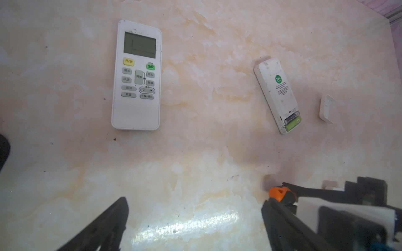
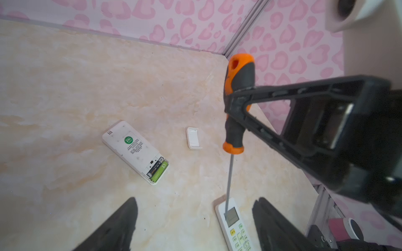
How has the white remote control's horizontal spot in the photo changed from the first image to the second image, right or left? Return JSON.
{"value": "left"}

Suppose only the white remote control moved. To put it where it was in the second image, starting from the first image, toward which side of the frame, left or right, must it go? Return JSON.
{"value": "left"}

